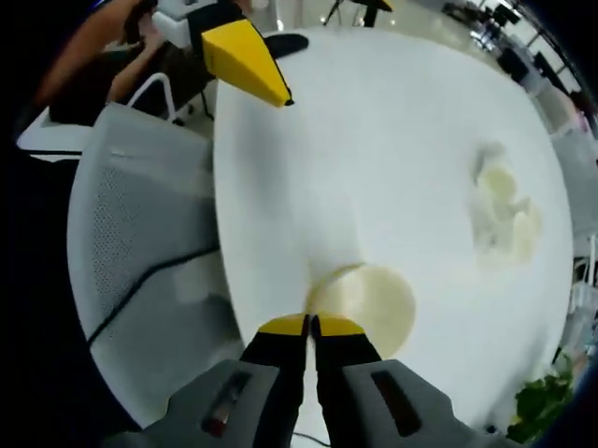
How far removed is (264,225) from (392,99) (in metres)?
0.270

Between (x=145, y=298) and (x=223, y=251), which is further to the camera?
(x=223, y=251)

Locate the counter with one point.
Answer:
(374,139)

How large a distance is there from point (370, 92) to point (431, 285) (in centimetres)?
29.2

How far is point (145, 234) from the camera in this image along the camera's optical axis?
0.157 m

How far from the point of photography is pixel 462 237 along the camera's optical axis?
22.1cm

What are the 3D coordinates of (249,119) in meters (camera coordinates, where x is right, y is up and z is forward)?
(-0.082, 0.151, 0.239)

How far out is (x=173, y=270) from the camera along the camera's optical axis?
0.612 feet

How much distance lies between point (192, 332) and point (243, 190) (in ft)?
0.629

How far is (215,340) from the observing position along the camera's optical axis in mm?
218

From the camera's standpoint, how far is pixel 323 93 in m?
0.243

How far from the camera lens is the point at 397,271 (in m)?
0.217

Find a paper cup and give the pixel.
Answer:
(369, 302)

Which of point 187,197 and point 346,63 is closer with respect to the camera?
point 187,197

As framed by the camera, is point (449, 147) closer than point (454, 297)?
No

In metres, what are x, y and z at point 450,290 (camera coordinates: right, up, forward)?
(0.197, -0.088, 0.213)

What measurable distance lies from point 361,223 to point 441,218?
0.387 feet

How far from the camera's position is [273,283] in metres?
0.216

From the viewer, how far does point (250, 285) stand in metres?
0.215
